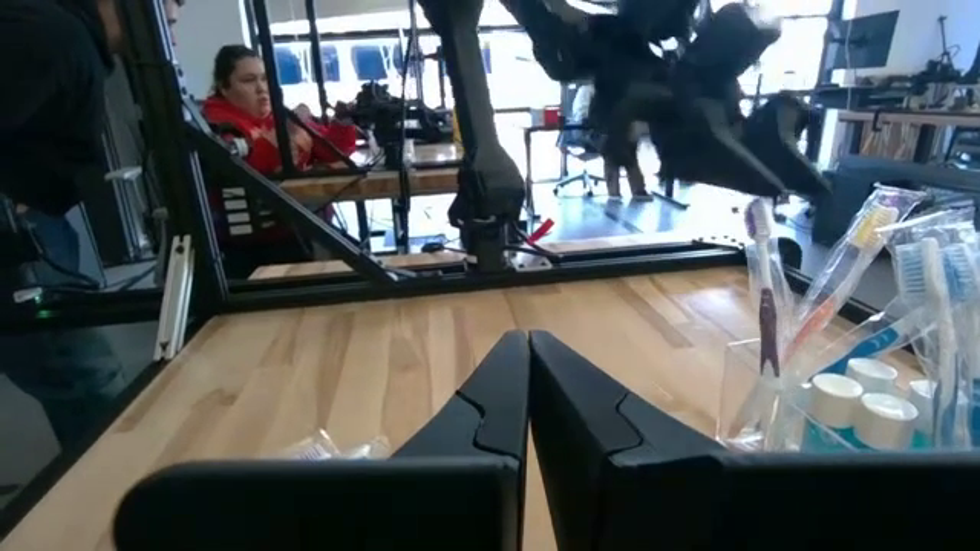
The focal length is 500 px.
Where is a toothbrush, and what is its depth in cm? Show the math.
Position in the image: (862, 244)
Opposite edges: (803, 344), (885, 207)
Size in the image = sqrt((885 - 803)**2 + (344 - 207)**2) = 160 px
Actual size ~ 9.9 cm
Distance = focal length * actual size / size in the image = 500 * 9.9 / 160 = 30.9 cm
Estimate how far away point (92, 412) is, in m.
0.451
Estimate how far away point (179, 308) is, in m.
0.556
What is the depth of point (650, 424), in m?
0.065
